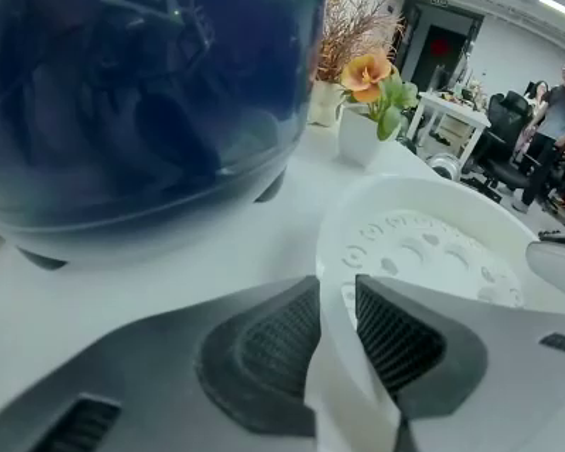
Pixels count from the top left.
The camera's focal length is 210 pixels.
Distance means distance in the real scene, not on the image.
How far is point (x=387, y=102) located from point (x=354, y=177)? Roughly 10.0 cm.
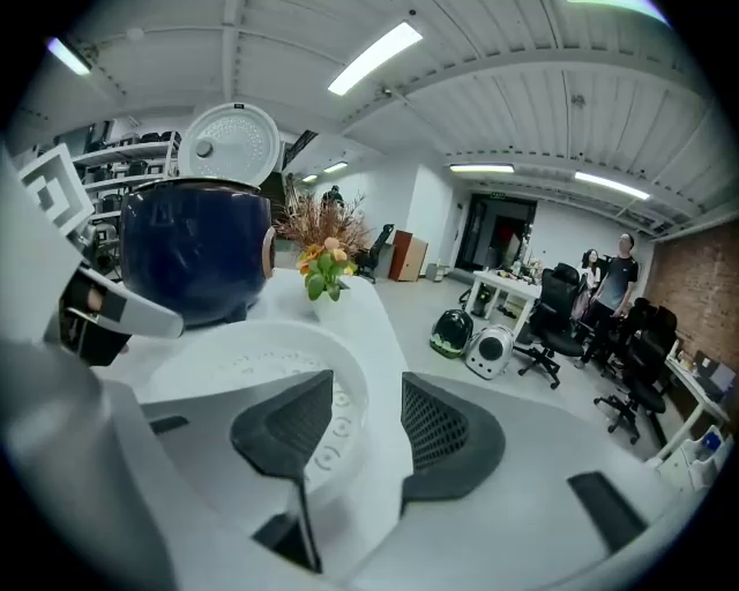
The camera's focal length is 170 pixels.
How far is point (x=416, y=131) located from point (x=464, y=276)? Roughly 362.2 cm.
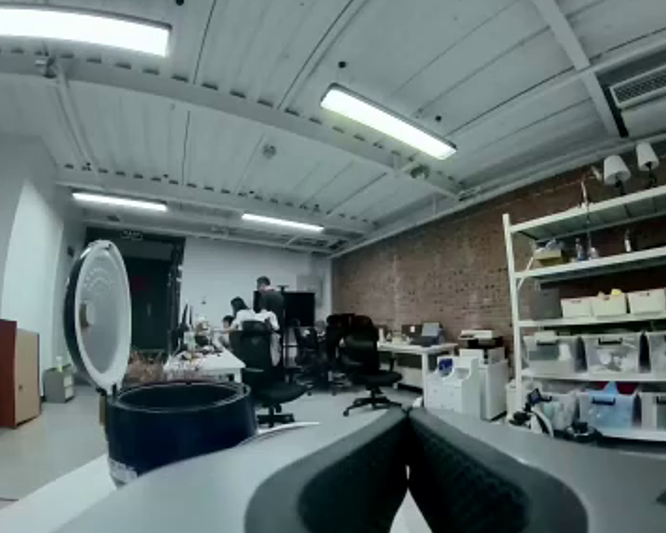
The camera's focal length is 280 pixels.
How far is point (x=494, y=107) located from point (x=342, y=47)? Roughly 138.3 cm.
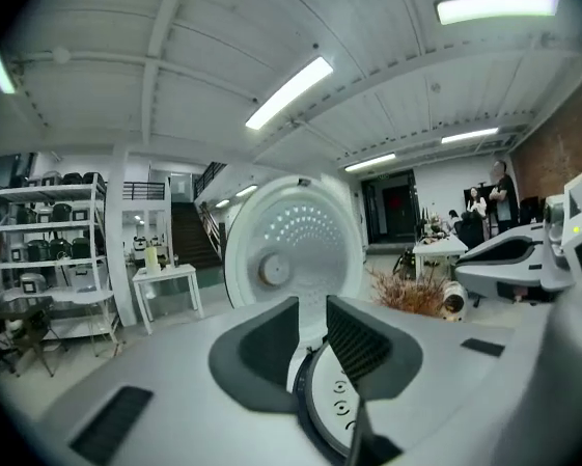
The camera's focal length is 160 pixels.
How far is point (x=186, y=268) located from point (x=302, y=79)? Roughly 261.2 cm.
